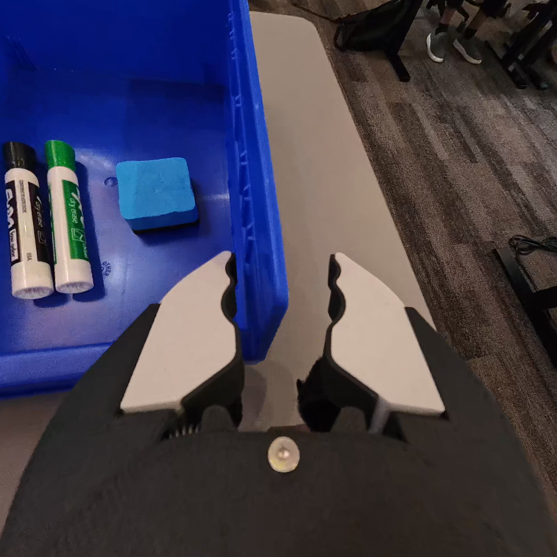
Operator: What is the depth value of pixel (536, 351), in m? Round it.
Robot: 1.09 metres
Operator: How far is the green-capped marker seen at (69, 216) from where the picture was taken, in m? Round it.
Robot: 0.18 metres
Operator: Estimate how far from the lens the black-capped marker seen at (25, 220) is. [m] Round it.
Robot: 0.17 metres
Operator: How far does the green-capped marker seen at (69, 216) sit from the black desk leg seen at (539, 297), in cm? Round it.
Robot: 156 centimetres
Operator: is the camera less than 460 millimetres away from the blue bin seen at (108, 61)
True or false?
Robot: true
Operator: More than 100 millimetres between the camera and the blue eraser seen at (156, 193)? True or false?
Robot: true
